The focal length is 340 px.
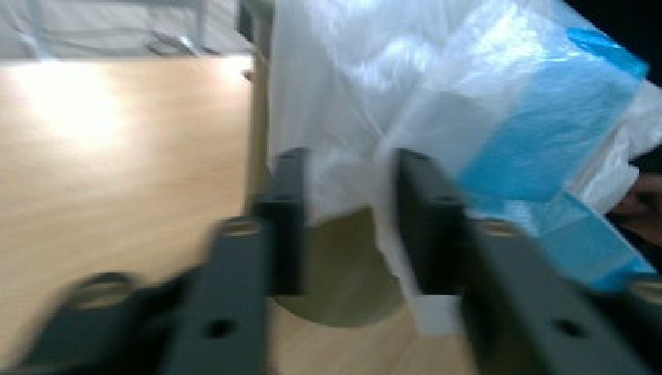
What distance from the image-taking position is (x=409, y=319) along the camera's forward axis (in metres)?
0.278

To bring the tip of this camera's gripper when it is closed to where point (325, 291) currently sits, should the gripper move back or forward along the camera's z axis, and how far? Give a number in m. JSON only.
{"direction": "forward", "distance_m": 0.117}

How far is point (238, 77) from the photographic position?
53.1 centimetres

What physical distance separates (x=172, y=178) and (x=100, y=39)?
199.3 centimetres

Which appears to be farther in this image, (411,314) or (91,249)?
(411,314)

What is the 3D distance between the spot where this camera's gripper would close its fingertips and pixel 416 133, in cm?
3.1

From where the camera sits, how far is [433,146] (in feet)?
0.398

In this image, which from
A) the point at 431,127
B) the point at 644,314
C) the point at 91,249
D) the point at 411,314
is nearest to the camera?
the point at 644,314

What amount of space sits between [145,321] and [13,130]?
1.203 feet

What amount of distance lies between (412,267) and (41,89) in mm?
454

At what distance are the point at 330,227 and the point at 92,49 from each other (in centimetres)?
206.6

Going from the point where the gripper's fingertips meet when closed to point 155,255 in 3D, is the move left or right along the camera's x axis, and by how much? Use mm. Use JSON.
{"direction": "left", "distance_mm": 138}

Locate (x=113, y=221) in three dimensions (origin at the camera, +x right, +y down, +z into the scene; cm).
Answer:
(-17.3, 2.7, 26.8)

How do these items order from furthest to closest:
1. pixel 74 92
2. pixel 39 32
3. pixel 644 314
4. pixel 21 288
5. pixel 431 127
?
1. pixel 39 32
2. pixel 74 92
3. pixel 21 288
4. pixel 431 127
5. pixel 644 314

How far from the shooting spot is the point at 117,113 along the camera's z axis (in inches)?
14.72

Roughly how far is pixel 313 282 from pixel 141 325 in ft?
0.547

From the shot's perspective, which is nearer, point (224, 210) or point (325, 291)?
point (325, 291)

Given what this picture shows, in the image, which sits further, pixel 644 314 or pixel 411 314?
pixel 411 314

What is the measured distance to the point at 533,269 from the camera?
6.2cm

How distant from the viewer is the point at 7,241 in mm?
232

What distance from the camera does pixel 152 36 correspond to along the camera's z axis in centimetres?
200.1

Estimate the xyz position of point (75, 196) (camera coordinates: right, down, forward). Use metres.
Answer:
(-0.209, 0.007, 0.276)

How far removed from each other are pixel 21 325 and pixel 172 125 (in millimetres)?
243

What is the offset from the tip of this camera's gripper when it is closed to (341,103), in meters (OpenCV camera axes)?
(-0.001, -0.026, 0.017)

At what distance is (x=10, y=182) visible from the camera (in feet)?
0.879

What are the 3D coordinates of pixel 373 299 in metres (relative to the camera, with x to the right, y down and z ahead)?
(0.029, 0.076, 0.231)

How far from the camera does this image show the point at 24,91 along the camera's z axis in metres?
0.356
